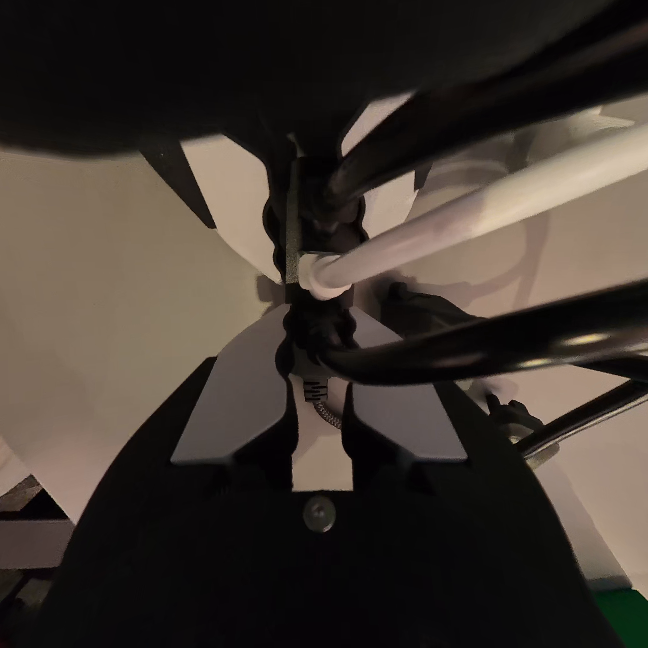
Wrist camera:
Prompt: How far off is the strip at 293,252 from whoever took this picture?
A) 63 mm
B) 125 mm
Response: B

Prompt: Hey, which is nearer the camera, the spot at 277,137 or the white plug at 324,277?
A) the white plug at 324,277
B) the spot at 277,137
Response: A

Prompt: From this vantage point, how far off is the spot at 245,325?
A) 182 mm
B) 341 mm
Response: A

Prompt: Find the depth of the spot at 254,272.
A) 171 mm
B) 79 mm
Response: A

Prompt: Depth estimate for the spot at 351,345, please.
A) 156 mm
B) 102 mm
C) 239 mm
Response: B

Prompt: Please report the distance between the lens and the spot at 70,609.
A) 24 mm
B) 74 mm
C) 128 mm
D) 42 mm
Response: D

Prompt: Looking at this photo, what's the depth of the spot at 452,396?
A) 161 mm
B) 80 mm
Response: B

